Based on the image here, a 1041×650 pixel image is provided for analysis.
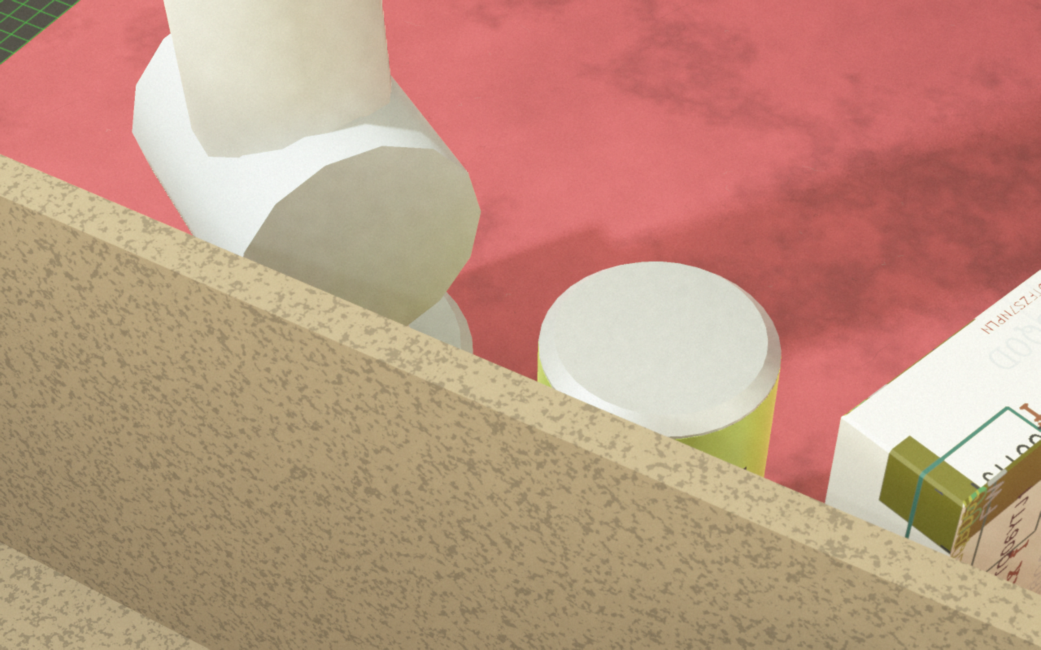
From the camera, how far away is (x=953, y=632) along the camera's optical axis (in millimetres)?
409

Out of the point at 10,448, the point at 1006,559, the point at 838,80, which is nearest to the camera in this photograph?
the point at 1006,559

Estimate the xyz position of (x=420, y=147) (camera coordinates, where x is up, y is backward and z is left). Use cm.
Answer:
(5.0, -54.7, 2.8)

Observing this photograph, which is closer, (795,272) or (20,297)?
(20,297)

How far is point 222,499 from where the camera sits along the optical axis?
53.3 centimetres

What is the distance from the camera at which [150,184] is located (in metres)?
0.751

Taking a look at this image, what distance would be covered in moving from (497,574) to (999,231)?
0.328 m

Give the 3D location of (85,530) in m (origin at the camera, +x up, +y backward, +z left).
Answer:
(-0.062, -0.588, 0.132)

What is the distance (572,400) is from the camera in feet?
1.459

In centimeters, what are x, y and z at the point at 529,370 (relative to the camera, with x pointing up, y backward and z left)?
(-1.6, -68.4, -0.3)

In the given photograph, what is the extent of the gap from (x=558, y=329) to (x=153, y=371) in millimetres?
109

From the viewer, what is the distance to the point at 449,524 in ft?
1.584

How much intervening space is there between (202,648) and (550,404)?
0.202 meters

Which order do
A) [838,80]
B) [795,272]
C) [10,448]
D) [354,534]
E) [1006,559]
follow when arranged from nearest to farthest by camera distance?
1. [1006,559]
2. [354,534]
3. [10,448]
4. [795,272]
5. [838,80]

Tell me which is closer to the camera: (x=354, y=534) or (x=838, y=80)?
(x=354, y=534)

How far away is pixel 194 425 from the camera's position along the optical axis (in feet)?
1.691

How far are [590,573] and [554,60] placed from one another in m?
0.383

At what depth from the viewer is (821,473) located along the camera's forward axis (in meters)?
0.652

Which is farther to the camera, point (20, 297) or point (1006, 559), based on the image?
point (20, 297)

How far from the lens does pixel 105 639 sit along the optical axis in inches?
23.59

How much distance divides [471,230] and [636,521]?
161 millimetres

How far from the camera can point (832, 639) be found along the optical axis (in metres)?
0.433

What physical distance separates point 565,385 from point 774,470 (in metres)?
0.158
